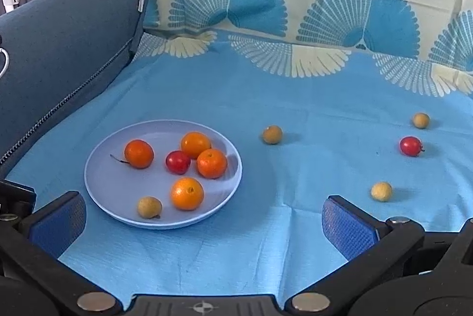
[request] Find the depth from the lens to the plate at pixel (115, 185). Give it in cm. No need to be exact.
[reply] About 43 centimeters
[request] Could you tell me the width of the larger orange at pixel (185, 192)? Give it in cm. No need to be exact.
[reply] About 4 centimeters
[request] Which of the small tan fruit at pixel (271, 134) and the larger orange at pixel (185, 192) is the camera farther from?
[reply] The small tan fruit
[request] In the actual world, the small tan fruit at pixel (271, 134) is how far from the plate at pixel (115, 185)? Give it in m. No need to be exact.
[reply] About 0.23 meters
